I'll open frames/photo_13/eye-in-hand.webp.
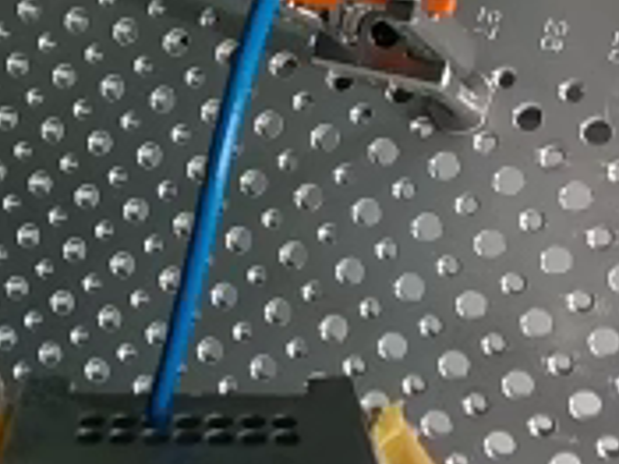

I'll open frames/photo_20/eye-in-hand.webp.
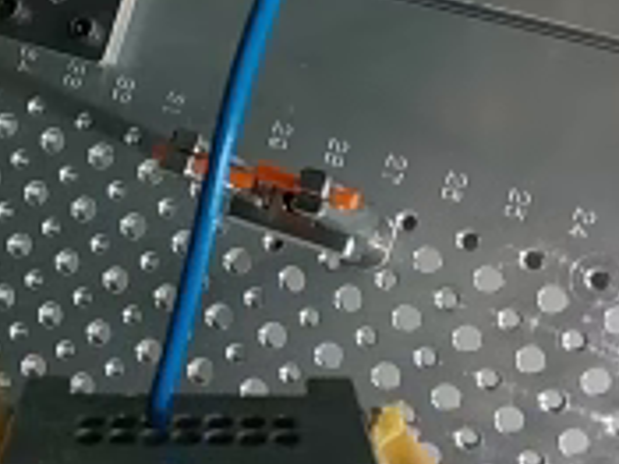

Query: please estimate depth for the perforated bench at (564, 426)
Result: Approximately 0.342 meters.
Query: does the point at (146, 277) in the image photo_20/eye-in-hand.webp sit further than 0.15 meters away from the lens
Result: Yep.
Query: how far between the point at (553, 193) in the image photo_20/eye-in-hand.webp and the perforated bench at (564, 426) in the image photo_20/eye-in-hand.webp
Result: roughly 0.073 meters
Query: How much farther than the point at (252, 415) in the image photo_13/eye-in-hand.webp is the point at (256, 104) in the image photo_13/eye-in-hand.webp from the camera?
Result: 0.233 meters.
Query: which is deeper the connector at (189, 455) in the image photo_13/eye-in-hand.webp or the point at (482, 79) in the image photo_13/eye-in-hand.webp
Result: It would be the point at (482, 79) in the image photo_13/eye-in-hand.webp.
